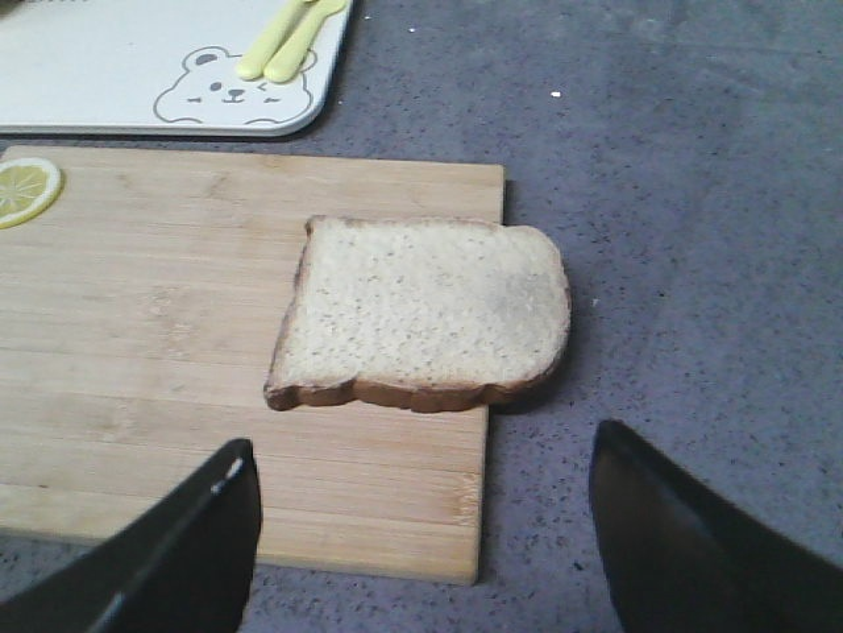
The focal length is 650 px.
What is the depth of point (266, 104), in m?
0.47
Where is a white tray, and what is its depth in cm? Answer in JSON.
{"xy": [88, 66], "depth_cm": 50.9}
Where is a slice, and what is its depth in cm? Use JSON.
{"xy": [30, 181], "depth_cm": 40.4}
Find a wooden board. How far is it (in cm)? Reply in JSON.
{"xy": [148, 286], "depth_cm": 35.5}
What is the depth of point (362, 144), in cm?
44.1
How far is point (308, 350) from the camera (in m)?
0.30
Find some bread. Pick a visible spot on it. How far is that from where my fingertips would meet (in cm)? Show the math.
Where the fingertips would meet: at (434, 479), depth: about 11.7 cm
Bread: at (428, 315), depth: about 31.3 cm
Ahead = object depth - fingertip depth = 31.3 - 11.7 = 19.6 cm
Right of the fingertips: about 0.2 cm
Down from the fingertips: about -2.5 cm
Straight-line distance = sqrt(ahead^2 + right^2 + down^2) = sqrt(19.6^2 + 0.2^2 + (-2.5)^2) = 19.8 cm
